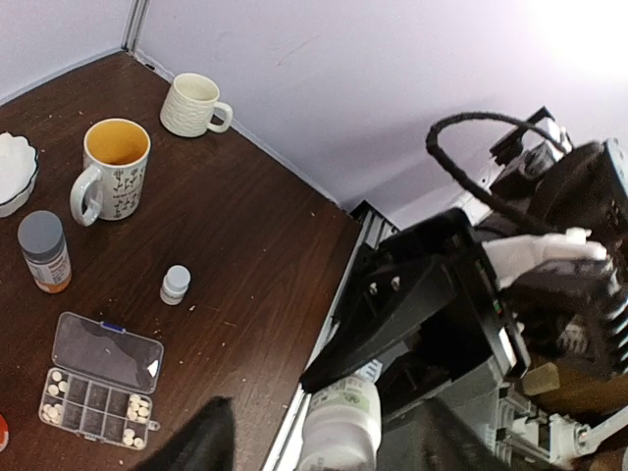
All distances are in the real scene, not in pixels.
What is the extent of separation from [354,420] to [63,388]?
35.9 cm

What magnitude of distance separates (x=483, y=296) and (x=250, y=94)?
2.165ft

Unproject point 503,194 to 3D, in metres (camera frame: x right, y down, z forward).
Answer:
(0.143, -0.040, 0.234)

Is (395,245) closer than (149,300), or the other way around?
(395,245)

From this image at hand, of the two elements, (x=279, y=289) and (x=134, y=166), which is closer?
(x=134, y=166)

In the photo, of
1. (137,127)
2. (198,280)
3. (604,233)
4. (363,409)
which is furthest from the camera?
(198,280)

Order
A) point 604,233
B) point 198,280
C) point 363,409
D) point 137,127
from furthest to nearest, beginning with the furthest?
1. point 198,280
2. point 137,127
3. point 604,233
4. point 363,409

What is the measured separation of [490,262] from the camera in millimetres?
148

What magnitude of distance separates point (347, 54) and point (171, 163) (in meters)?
0.374

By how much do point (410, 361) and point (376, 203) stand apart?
0.586 m

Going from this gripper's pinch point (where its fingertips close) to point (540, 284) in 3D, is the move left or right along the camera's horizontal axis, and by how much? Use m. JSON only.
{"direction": "right", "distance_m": 0.073}

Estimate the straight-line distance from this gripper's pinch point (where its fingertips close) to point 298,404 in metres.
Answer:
0.377

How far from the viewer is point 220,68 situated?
24.76 inches

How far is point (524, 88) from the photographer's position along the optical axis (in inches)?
18.55

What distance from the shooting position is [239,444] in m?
0.356

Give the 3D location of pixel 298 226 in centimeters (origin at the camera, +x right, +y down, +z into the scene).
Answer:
(-4.5, -3.5, 60.4)

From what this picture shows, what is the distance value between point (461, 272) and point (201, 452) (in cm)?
12.4

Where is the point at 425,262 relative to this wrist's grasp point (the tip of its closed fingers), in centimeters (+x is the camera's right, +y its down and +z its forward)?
(4.4, -4.5, 4.7)

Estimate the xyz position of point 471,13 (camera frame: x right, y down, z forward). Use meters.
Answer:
(0.249, -0.389, 0.422)

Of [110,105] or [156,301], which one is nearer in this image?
[156,301]

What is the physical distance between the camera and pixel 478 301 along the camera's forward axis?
140 millimetres

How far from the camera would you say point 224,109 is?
55.3cm

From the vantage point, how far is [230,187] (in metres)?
0.562

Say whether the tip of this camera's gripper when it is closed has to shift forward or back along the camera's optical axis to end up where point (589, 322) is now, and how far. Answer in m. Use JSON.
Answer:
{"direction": "back", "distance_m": 0.017}

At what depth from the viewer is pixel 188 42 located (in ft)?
1.980

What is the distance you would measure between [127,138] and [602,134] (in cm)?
80.5

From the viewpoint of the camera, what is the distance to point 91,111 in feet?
1.535
